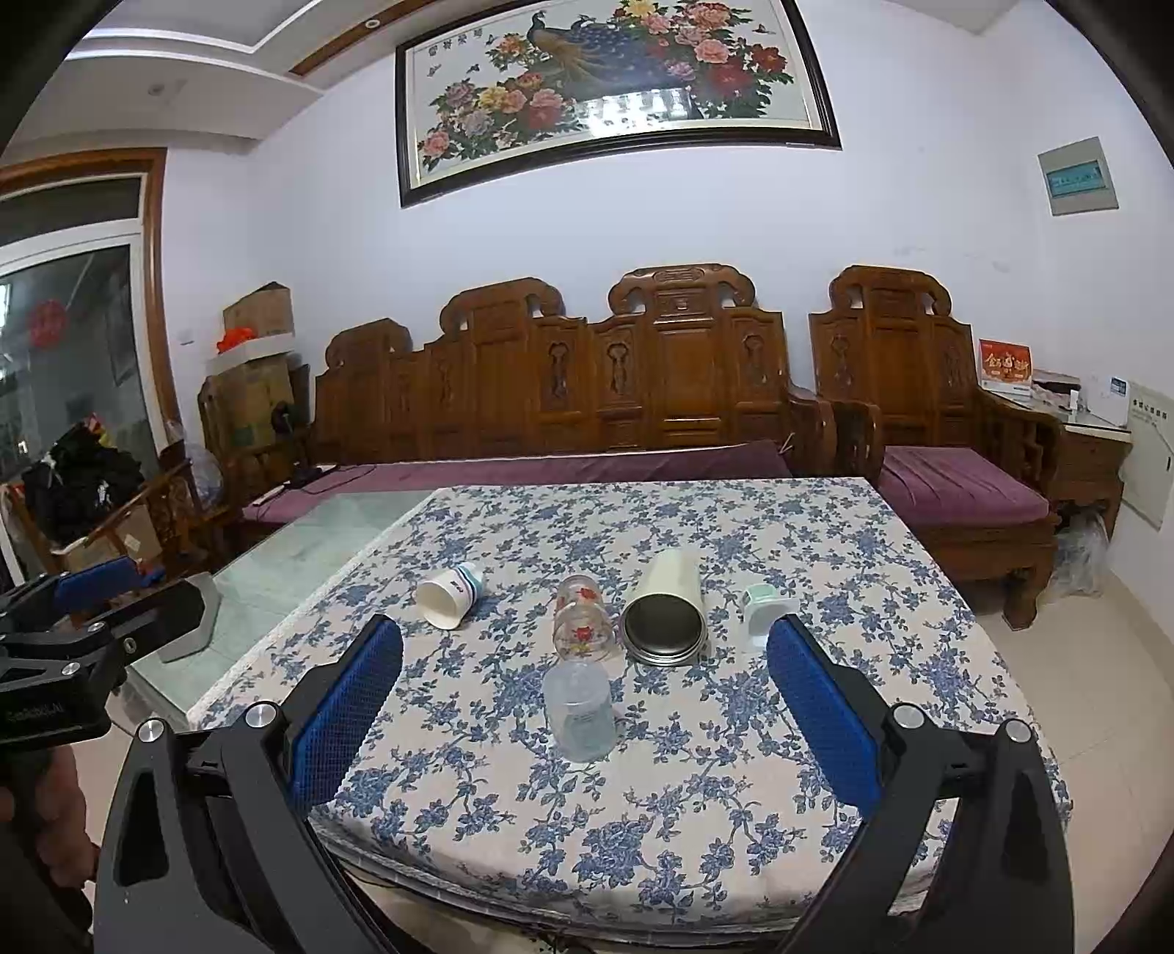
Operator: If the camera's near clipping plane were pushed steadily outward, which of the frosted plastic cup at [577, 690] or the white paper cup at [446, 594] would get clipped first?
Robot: the frosted plastic cup
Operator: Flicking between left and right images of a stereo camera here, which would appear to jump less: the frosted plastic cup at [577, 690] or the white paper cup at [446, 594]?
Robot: the white paper cup
